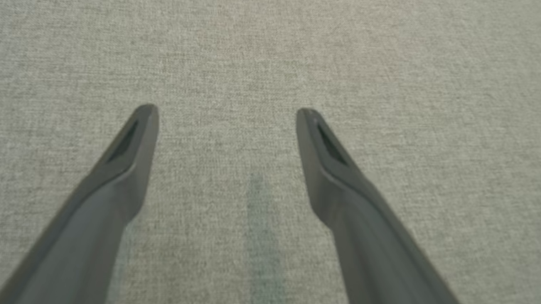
Report the depth difference of the spot at pixel (409, 116) with respect to the spot at pixel (339, 191). (in millimetres) A rough figure will do.

88 mm.

How far from the camera would you say the spot at pixel (8, 133) is? (in millimetres) A rough figure will do.

111 mm.

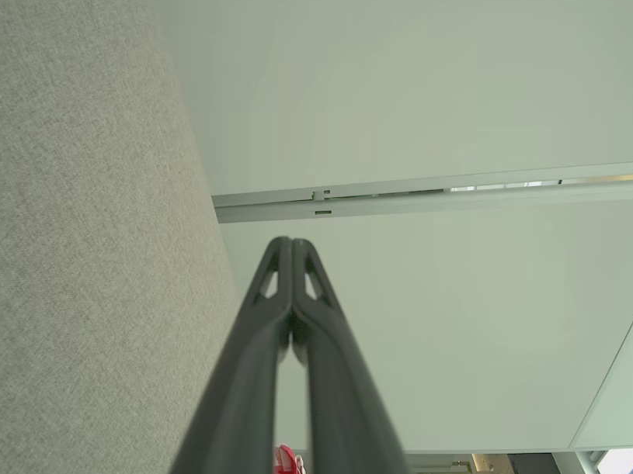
Report the depth difference of the spot at pixel (398, 192) with respect to the spot at pixel (44, 180). (in millimetres) A rough figure will do.

585 mm.

How far from the camera would you say the spot at pixel (373, 10) is? (in millimetres) A rough figure will do.

563 mm.

